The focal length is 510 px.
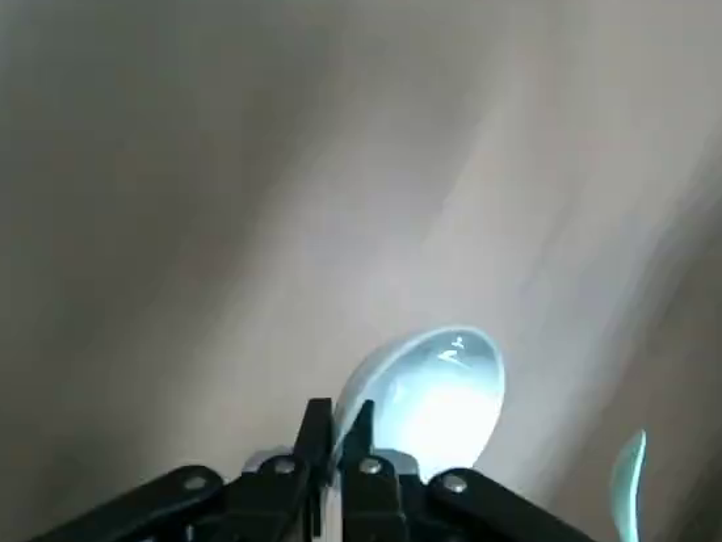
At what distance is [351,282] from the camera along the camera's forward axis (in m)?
0.369

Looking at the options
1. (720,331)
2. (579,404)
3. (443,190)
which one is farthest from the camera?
(720,331)

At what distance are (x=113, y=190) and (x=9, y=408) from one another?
0.140m

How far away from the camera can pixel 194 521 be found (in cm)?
9.9

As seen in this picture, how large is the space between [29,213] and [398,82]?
0.226 meters

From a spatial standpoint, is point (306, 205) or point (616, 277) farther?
point (616, 277)

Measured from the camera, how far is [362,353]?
0.399m

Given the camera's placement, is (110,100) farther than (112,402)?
No

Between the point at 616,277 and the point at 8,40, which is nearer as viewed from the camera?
the point at 8,40

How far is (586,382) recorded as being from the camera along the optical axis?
56.5 cm

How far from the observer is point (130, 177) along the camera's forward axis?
0.909 feet

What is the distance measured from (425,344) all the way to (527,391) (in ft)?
1.325

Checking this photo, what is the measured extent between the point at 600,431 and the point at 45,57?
65.8 centimetres

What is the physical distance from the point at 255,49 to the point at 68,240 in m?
0.146

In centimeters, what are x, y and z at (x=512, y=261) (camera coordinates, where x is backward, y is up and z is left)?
(-43.9, 0.8, -13.1)

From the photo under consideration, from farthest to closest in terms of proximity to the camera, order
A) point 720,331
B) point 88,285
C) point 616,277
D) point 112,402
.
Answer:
point 720,331
point 616,277
point 112,402
point 88,285

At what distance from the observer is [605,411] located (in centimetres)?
61.1

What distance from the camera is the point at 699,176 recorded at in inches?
20.60

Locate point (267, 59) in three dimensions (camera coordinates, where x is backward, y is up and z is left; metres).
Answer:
(-0.287, 0.120, 0.053)

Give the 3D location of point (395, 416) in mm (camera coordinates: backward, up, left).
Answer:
(-170, -49, -12)

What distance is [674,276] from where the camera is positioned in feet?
1.872

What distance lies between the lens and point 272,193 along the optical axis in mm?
317

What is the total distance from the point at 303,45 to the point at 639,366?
54.6 cm
